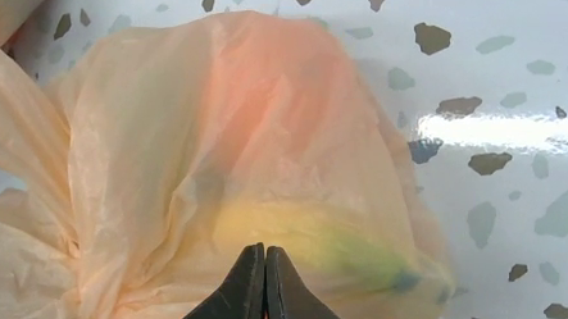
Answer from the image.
> What's the horizontal offset of the plastic bag at pixel <199, 140> from the tool tip in this view?
a. 28 mm left
b. 28 mm right
a. 28 mm left
> Along the approach vector, what's the offset from the TCP to the plastic bag at pixel <199, 140>?
a. 17 mm
b. 34 mm
c. 67 mm
c. 67 mm
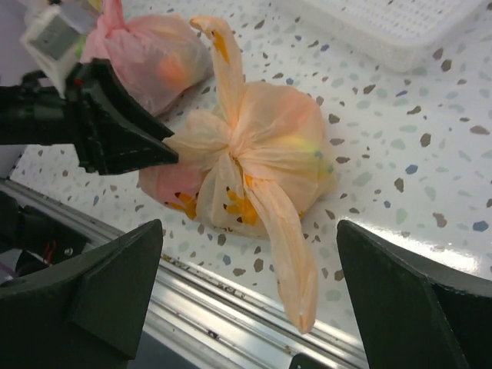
> What's the horizontal offset of the bag at pixel <255, 165> from the tool tip in this view?
5 mm right.
> Along the approach vector, what's the offset from the TCP to the bag at pixel <255, 165>?
a. 158 mm
b. 105 mm
c. 237 mm
a. 158 mm
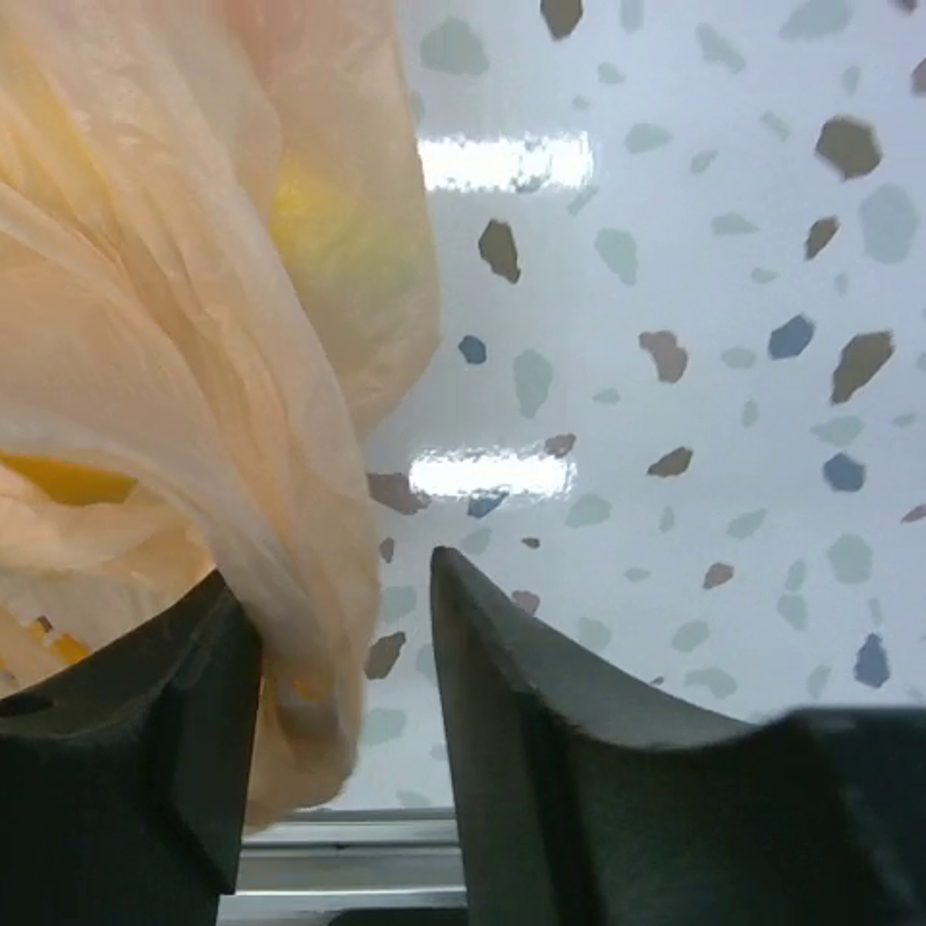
> What's the horizontal offset of the plastic bag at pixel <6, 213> from the tool tip in this view?
a. 72 mm left
b. 72 mm right
a. 72 mm left
> Along the approach vector, what's the offset from the TCP to the plastic bag?
a. 134 mm
b. 62 mm
c. 91 mm
b. 62 mm
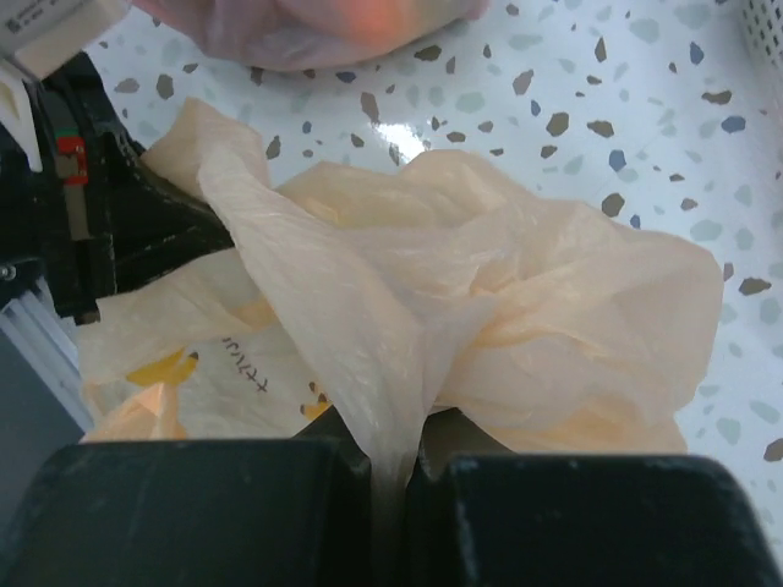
> What's the horizontal offset of the plastic bag at pixel <282, 36> from the tool tip in this view?
a. 77 mm left
b. 77 mm right
a. 77 mm left
> Along the approach vector, what's the offset from the TCP to the plastic bag at pixel <282, 36>?
a. 252 mm
b. 116 mm
c. 1202 mm
d. 551 mm
a. 252 mm
